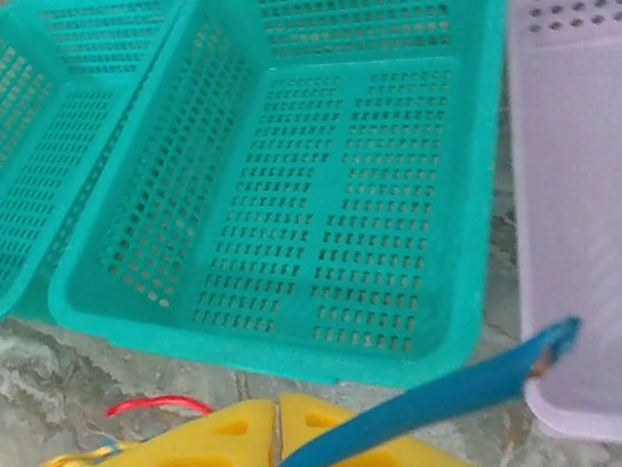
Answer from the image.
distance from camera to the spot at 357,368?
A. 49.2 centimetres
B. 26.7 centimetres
B
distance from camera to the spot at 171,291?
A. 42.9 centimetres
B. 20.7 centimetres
A
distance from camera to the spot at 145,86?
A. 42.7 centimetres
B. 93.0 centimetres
A
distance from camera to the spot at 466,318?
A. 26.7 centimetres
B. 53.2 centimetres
A
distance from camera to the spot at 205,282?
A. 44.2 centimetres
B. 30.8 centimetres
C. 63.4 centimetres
A
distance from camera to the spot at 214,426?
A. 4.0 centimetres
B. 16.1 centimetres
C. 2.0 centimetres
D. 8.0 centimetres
D
